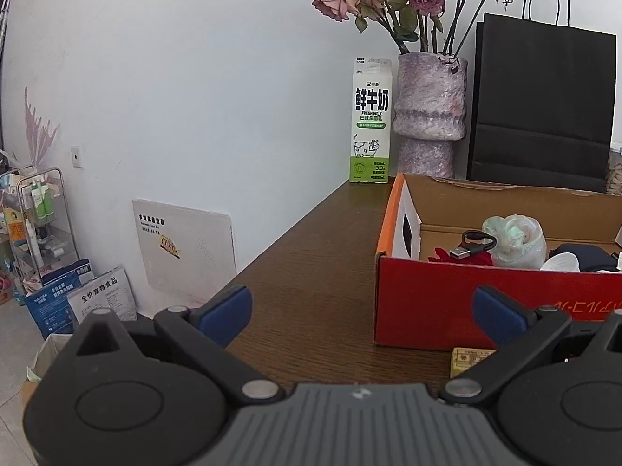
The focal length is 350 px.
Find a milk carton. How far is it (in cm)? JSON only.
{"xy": [371, 74], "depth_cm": 58.9}
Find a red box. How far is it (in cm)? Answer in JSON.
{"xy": [423, 301], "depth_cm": 20.5}
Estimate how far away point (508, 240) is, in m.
0.287
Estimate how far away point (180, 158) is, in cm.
86.8
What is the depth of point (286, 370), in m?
0.200
